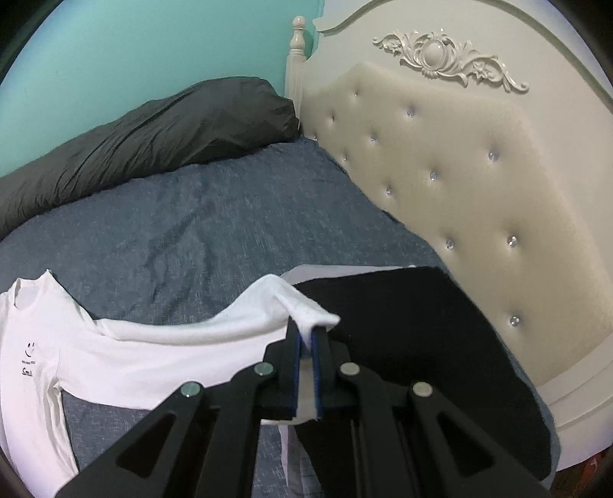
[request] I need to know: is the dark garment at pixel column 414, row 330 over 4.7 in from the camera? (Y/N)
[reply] Y
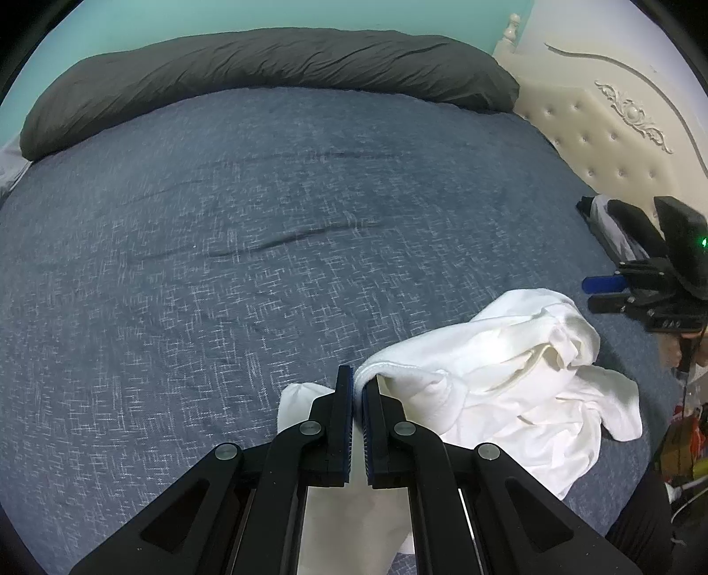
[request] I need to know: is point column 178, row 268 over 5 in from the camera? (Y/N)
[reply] Y
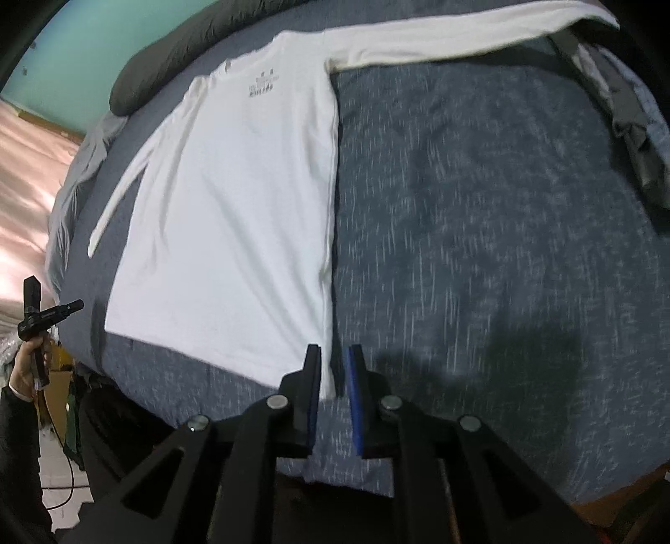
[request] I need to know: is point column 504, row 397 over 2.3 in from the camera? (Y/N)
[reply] Y
